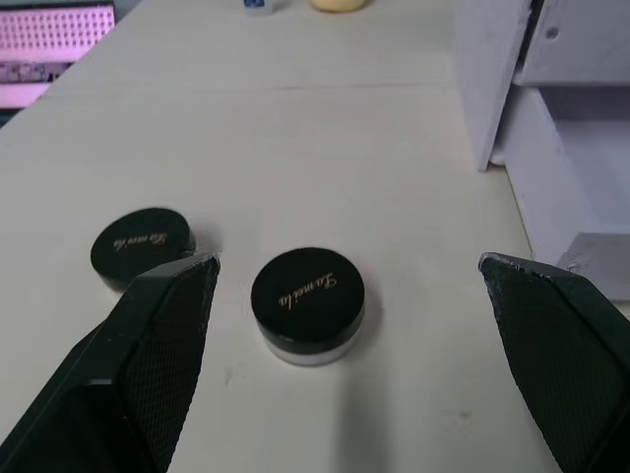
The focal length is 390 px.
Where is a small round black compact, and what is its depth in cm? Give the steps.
Pixel: (309, 291)
Endpoints: (308, 247), (308, 365)
Size in the image = 365 - 247 = 118 px
Physical size: about 5.5 cm
Depth = focal length * physical size / size in the image = 390 * 5.5 / 118 = 18.2 cm
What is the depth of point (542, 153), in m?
0.192
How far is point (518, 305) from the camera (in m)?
0.084
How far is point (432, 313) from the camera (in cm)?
18.9
